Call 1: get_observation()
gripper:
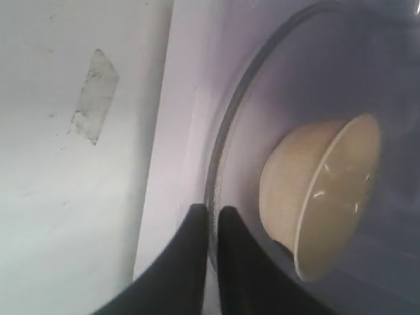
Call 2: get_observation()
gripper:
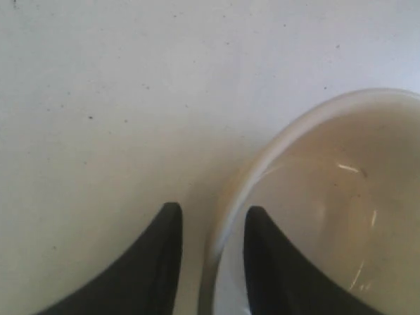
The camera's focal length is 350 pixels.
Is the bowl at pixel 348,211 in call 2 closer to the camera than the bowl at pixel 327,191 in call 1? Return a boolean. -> True
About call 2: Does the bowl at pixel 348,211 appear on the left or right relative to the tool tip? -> right
